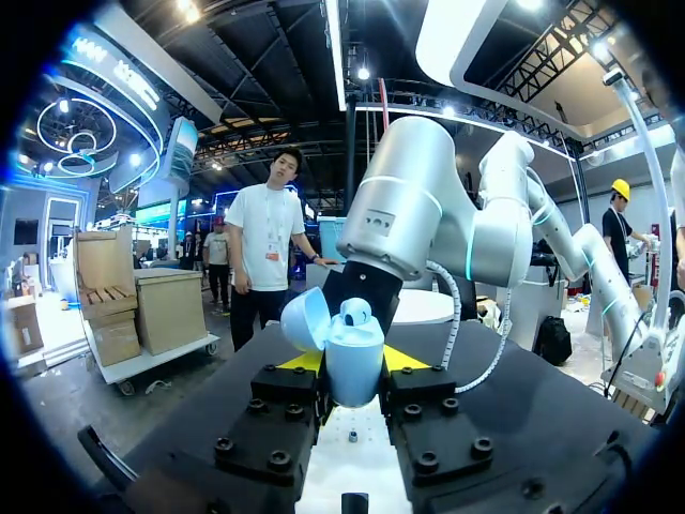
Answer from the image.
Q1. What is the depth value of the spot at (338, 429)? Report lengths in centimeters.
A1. 22.1 centimeters

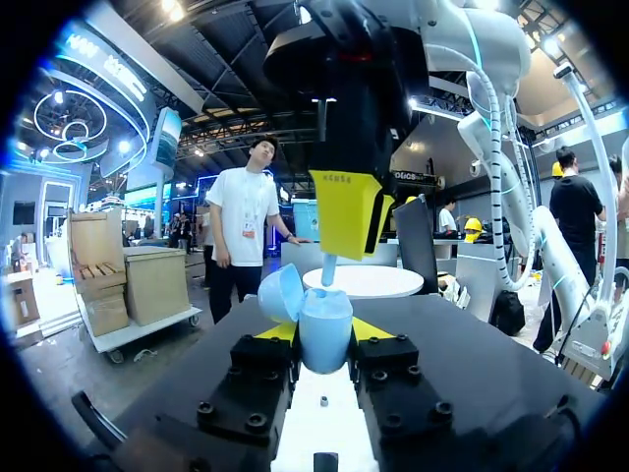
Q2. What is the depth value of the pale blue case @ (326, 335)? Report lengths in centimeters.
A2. 9.0 centimeters

